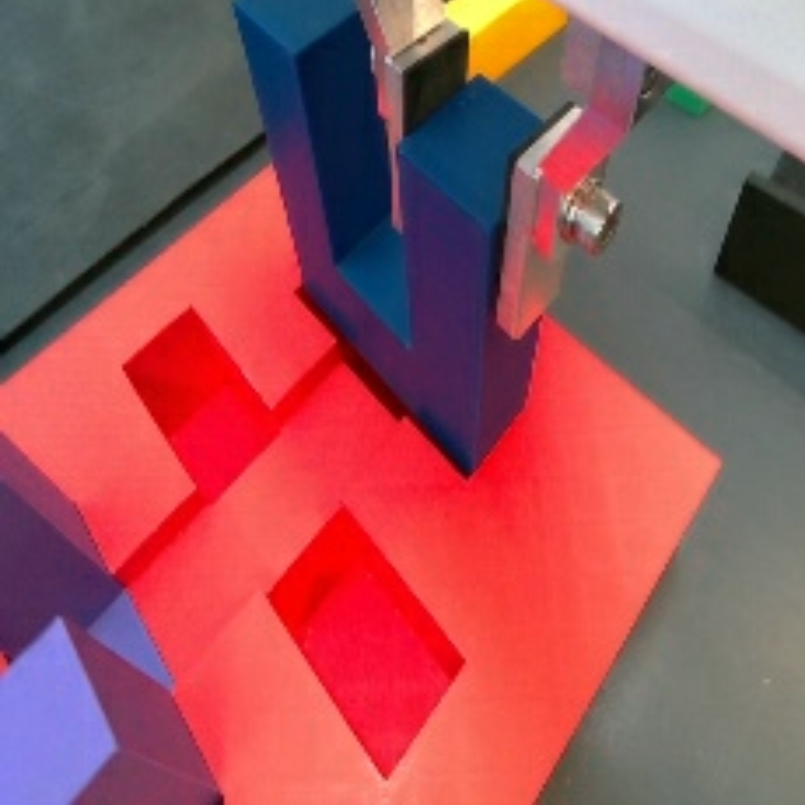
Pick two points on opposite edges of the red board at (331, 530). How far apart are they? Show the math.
Actual span: about 23.8 cm
Endpoints: (33, 364), (599, 679)
Span in pixels = sqrt((599 - 33)^2 + (679 - 364)^2) = 648 px
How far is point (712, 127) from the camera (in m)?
0.356
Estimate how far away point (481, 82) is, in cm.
14.6
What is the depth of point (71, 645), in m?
0.121
